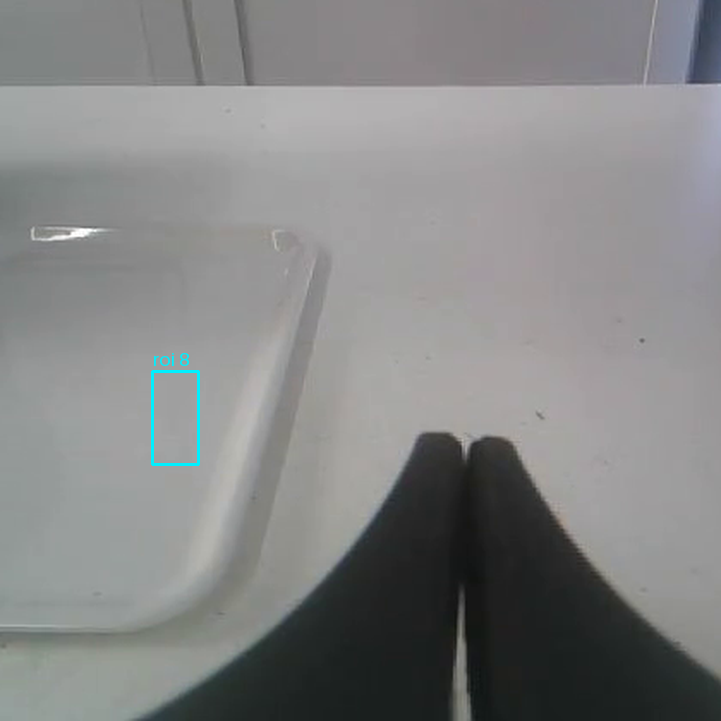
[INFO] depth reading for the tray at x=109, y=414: 37.6 cm
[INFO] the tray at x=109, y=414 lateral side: Left
